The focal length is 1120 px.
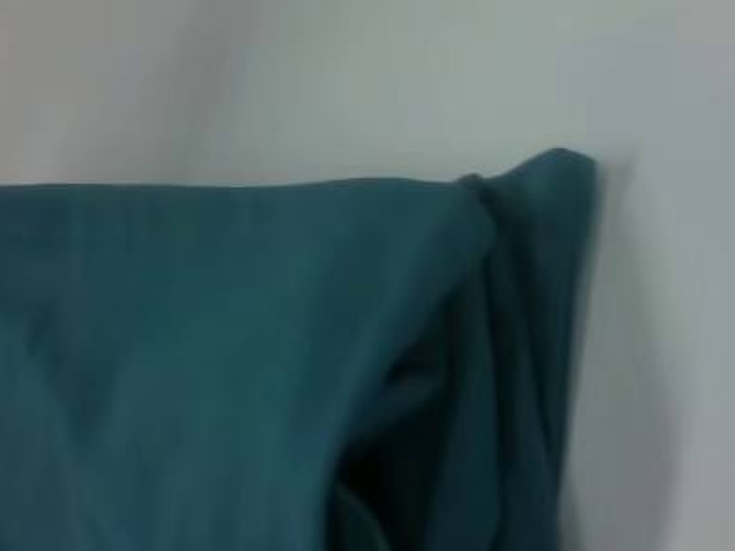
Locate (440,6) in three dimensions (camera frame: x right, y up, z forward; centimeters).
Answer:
(2.7, 10.0, 41.7)

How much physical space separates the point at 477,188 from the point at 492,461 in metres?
0.09

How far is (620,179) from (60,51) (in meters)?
0.40

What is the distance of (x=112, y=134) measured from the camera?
1.761 feet

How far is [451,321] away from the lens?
31.3 centimetres

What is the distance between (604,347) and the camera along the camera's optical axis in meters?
0.30

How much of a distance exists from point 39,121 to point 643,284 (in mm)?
395

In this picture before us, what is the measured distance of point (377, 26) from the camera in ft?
1.43

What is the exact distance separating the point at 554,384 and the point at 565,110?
0.10 meters

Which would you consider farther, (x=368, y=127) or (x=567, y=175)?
(x=368, y=127)

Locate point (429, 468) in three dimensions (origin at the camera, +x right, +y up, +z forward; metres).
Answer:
(0.016, -0.051, 0.295)

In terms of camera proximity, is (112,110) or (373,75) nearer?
(373,75)

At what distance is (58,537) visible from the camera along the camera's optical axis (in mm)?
380

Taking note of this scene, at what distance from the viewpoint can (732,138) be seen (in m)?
0.30

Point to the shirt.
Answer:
(158, 422)

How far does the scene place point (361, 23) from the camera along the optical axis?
17.56 inches

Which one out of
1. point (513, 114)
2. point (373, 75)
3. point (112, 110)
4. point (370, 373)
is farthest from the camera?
point (112, 110)

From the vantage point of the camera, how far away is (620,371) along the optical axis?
29.3 cm
